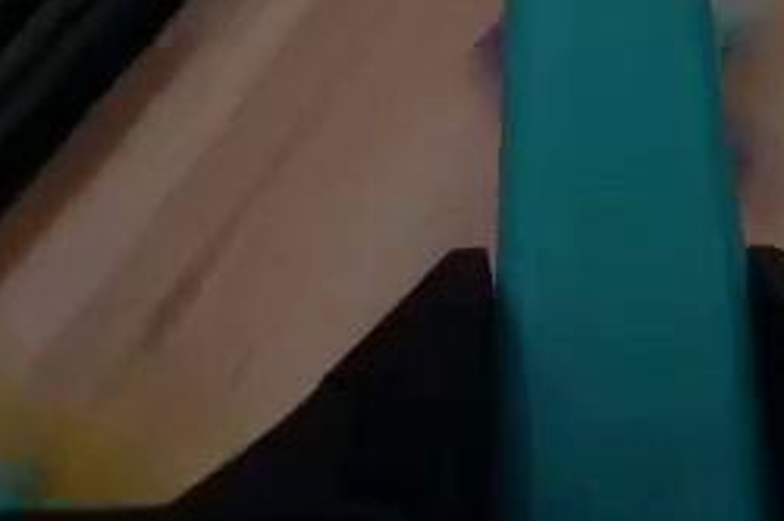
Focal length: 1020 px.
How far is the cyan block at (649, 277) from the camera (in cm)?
9.4
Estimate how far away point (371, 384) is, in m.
0.073
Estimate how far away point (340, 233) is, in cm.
26.4
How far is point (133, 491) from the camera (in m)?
0.239
